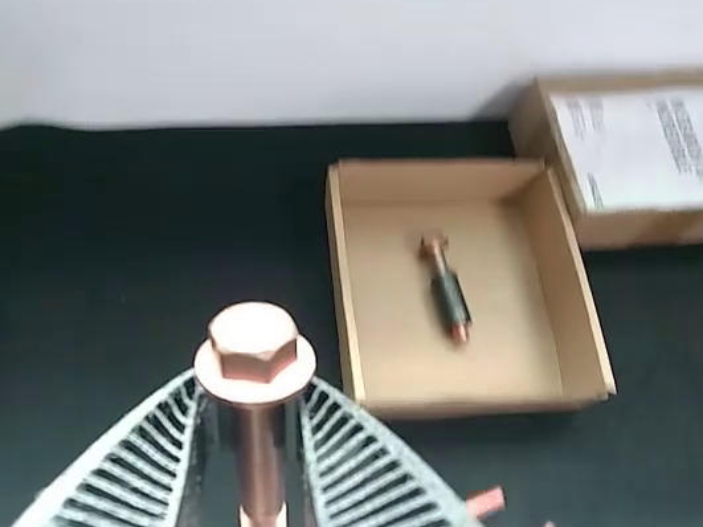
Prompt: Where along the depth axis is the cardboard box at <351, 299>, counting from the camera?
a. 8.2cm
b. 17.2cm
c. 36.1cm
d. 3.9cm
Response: c

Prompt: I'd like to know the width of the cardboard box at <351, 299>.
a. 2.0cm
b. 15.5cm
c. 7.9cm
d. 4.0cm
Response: b

